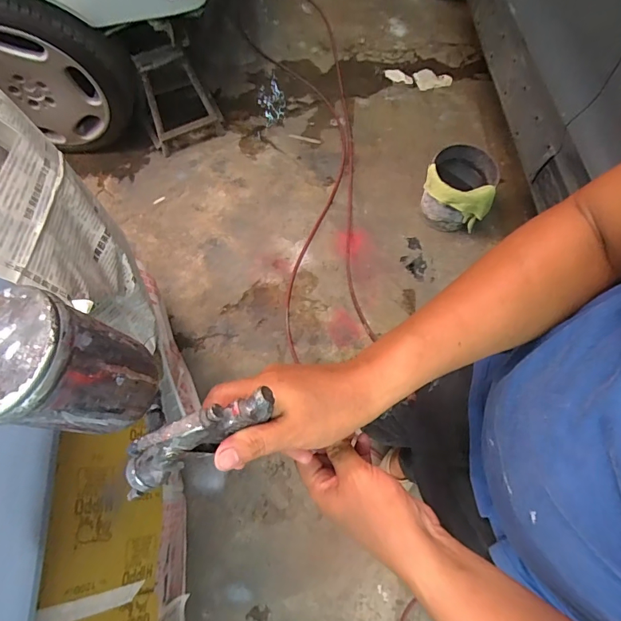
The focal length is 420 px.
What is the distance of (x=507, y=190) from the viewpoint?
173.7 centimetres

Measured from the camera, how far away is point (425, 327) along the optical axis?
0.344 m

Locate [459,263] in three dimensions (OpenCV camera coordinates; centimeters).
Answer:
(56.6, -17.7, 159.6)

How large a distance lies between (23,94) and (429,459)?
1.833m

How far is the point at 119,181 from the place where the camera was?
70.17 inches

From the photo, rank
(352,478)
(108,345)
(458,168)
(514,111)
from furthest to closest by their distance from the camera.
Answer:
1. (458,168)
2. (514,111)
3. (352,478)
4. (108,345)

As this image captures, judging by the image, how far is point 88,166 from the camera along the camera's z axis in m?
1.783

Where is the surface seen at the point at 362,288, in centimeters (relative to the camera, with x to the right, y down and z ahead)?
(19.2, -8.2, 155.9)

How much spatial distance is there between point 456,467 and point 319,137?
1673 mm

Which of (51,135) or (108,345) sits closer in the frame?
(108,345)

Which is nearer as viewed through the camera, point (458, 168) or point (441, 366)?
point (441, 366)

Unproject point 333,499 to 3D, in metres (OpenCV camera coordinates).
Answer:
(0.019, 0.155, 0.344)

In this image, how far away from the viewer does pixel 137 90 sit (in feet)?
5.402

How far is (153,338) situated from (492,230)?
1415 mm

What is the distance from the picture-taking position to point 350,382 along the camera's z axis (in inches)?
12.92

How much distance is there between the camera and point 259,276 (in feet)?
5.219

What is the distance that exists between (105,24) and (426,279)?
141.6 cm

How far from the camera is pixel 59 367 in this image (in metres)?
0.233

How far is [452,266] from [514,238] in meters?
1.290

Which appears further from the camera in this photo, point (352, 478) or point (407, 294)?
point (407, 294)

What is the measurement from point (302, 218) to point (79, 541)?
4.578 ft

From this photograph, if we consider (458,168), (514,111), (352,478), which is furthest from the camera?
(458,168)

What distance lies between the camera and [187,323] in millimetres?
1508
